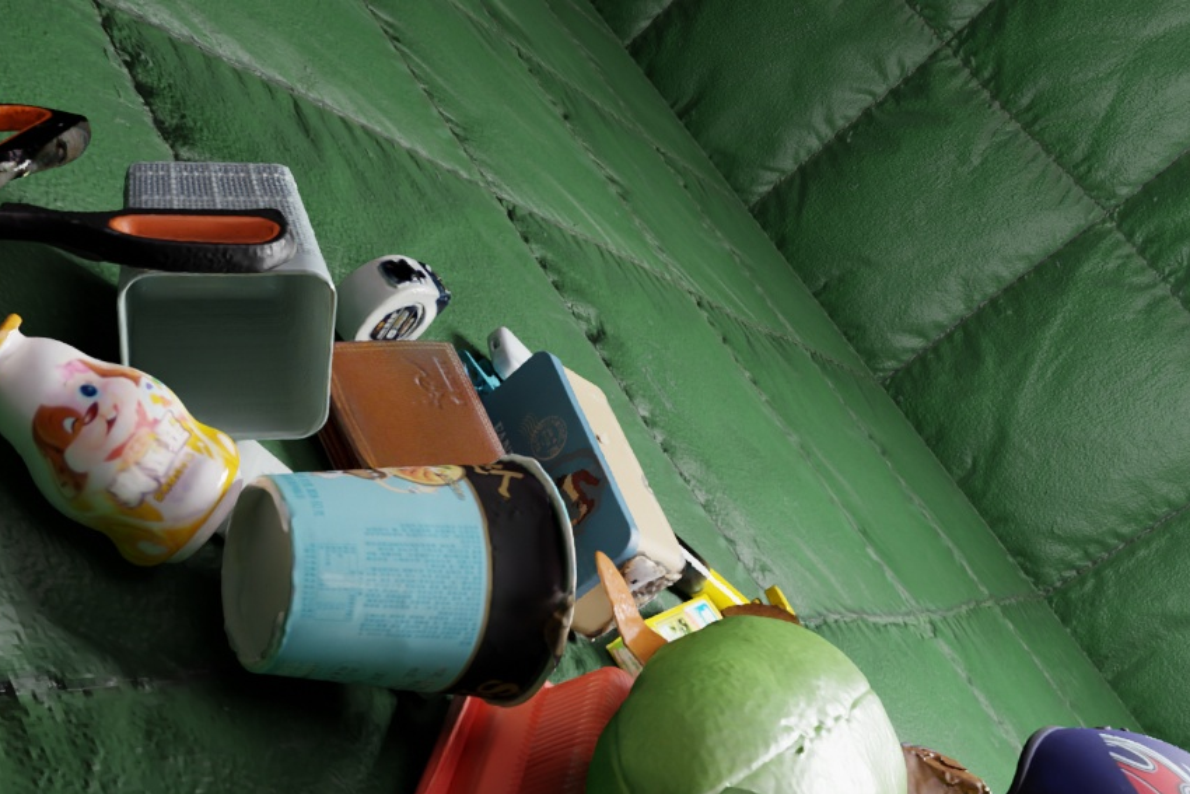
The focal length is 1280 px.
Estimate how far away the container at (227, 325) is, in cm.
58.9
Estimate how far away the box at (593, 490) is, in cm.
79.4
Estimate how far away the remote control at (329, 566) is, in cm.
60.1
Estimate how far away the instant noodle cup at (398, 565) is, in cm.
53.3
